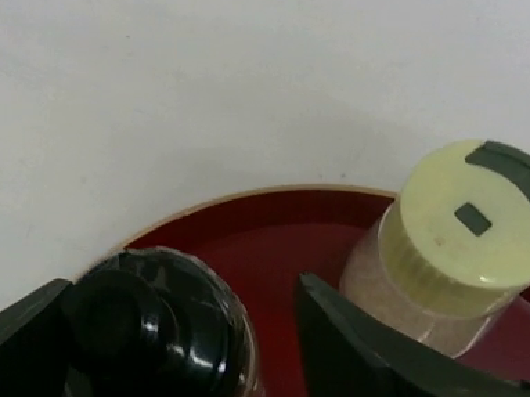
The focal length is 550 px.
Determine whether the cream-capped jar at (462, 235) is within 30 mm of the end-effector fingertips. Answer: Nope.
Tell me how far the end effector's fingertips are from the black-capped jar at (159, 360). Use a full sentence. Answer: The black-capped jar at (159, 360) sits 2.0 cm from the gripper's fingertips.
